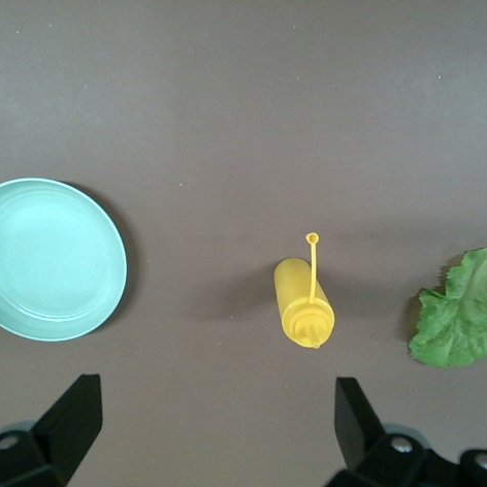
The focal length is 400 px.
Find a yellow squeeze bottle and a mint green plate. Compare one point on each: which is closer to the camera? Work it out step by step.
Yellow squeeze bottle: pixel (305, 312), depth ≈ 34.9 cm
Mint green plate: pixel (42, 257), depth ≈ 48.4 cm
Depths: 34.9 < 48.4
Closer: yellow squeeze bottle
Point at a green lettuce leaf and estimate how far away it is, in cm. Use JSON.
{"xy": [459, 322], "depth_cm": 50.2}
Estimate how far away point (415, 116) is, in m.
0.454
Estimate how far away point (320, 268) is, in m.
0.494
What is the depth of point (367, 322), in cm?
51.1
